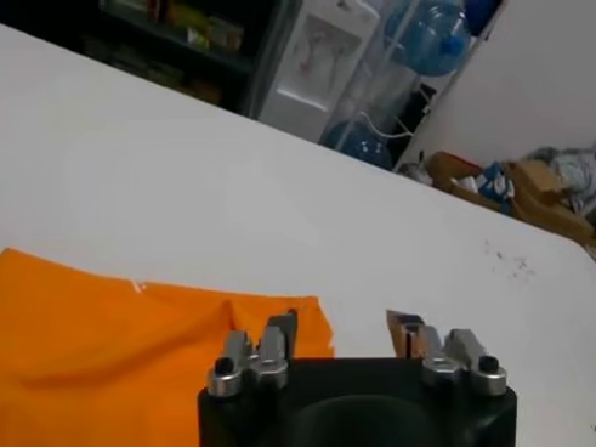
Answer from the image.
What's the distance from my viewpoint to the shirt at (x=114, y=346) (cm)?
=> 28.2 centimeters
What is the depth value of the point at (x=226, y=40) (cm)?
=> 172.7 centimeters
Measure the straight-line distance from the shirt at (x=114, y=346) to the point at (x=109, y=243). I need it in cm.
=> 10.8 centimeters
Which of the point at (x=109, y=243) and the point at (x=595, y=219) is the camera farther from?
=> the point at (x=595, y=219)
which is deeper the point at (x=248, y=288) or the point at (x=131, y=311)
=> the point at (x=248, y=288)
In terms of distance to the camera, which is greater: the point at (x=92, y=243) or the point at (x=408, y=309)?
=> the point at (x=408, y=309)
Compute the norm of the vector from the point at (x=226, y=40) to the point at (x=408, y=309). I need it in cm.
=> 160.4 centimeters
